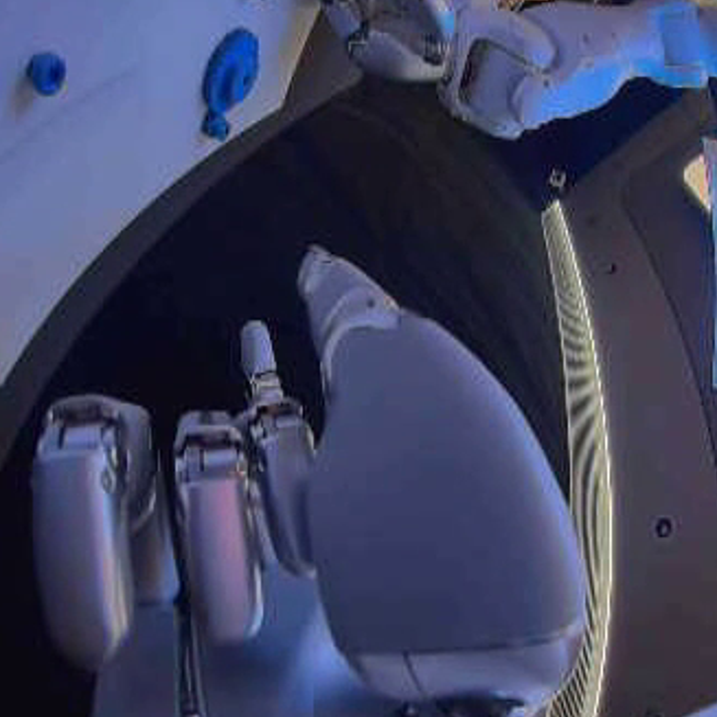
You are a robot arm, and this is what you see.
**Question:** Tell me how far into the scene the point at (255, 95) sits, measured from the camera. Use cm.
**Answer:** Maybe 26.4 cm.

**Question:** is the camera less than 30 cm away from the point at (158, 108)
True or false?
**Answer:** True

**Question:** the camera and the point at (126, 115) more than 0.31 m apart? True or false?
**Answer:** False

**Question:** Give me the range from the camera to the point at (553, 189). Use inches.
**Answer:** Estimated at 93.0 in.

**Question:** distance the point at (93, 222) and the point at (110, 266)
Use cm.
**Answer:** Straight line: 8.0 cm.

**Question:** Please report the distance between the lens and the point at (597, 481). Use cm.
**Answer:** The camera is 132.0 cm from the point at (597, 481).

